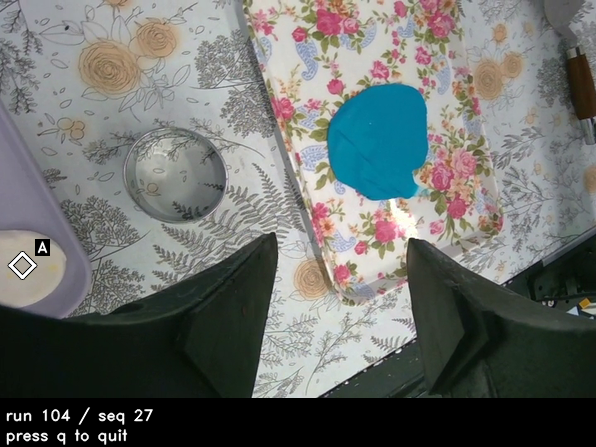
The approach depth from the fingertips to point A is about 43 mm.
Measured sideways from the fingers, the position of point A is 225 mm left.
